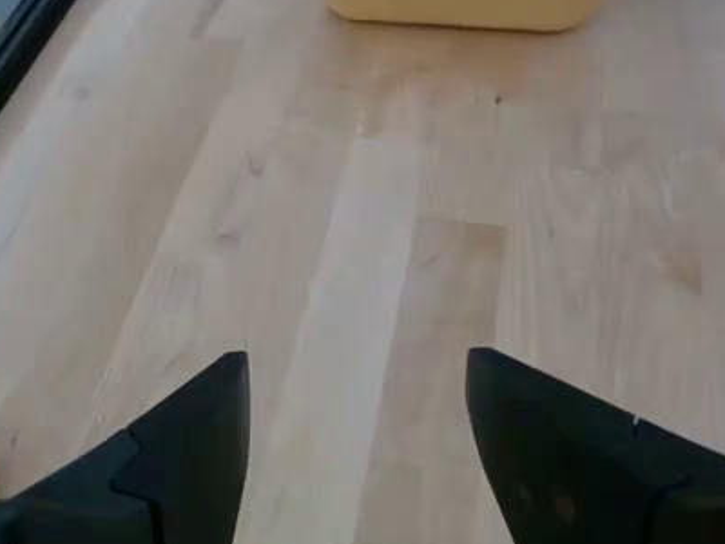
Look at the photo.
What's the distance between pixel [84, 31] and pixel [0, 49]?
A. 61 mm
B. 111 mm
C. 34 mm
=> A
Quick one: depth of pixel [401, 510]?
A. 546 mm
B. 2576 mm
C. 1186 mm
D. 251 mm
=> D
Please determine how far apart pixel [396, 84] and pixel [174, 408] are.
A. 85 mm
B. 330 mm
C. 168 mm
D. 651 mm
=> B
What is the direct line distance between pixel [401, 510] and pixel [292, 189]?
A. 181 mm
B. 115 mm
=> A
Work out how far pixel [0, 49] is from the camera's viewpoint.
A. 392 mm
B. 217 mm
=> A
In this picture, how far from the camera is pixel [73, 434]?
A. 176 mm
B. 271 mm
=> B
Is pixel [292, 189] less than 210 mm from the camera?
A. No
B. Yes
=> A
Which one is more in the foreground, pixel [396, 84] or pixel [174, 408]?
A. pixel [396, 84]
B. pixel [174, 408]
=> B
